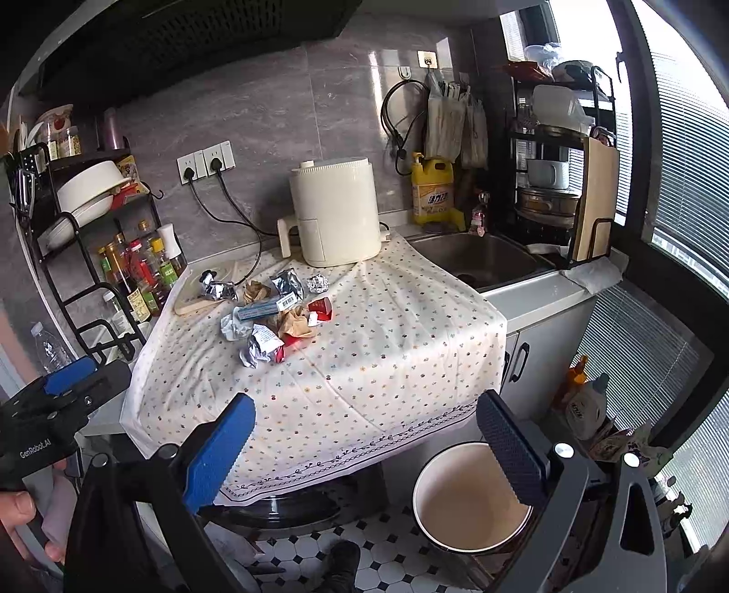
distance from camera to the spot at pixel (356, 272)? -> around 25.8 inches
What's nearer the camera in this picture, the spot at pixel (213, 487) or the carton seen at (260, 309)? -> the spot at pixel (213, 487)
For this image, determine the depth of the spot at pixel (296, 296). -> around 21.9 inches
